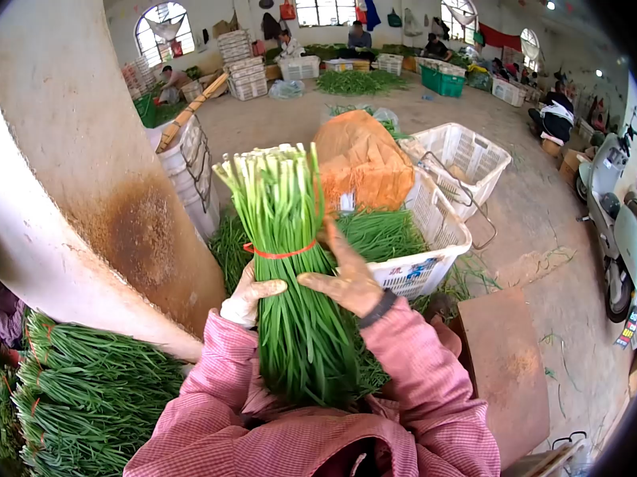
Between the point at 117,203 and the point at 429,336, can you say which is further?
the point at 117,203

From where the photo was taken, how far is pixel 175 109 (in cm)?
314.7

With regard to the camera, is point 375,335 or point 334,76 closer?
point 375,335

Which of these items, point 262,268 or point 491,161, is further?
point 491,161

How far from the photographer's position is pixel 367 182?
3.179ft

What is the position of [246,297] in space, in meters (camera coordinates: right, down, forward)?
(-0.095, 0.079, 0.311)

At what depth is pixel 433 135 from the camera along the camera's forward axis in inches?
49.10

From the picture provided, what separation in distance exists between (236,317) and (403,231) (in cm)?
85.9

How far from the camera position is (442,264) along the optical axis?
2.383 ft

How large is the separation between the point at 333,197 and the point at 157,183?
675 mm

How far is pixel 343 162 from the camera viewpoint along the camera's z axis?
977 millimetres

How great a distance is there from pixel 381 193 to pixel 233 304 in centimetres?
83.6

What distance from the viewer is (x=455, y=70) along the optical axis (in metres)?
2.331

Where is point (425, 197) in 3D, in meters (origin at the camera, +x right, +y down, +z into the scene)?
(0.453, -0.173, 0.944)

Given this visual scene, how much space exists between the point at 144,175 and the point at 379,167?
2.695 ft

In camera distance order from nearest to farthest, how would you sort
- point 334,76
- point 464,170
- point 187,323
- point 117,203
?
point 117,203 < point 187,323 < point 464,170 < point 334,76

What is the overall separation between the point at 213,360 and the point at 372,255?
2.319 ft

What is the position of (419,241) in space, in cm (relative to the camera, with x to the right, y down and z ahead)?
(43.5, 1.0, 98.5)

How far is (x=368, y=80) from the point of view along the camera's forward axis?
8.660ft

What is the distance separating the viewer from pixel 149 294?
1.354 feet

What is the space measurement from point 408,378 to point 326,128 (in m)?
1.178

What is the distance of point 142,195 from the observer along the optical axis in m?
0.454

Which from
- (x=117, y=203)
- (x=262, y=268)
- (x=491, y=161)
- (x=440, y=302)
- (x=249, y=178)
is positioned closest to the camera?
(x=249, y=178)
